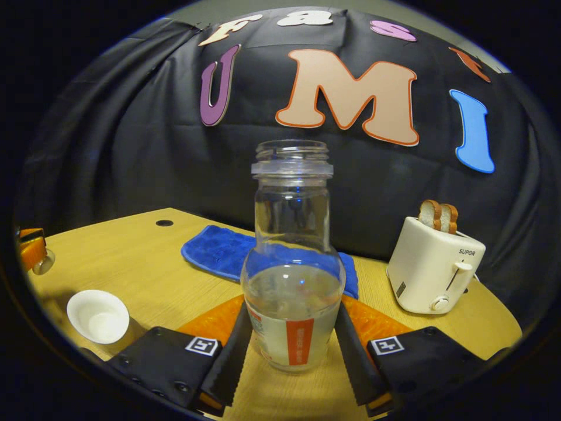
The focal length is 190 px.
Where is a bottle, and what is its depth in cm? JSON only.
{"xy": [294, 269], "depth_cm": 8.5}
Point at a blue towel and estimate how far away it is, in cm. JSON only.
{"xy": [216, 250], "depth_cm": 33.5}
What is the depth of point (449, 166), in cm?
32.9
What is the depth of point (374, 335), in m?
0.074
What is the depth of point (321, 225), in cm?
8.8
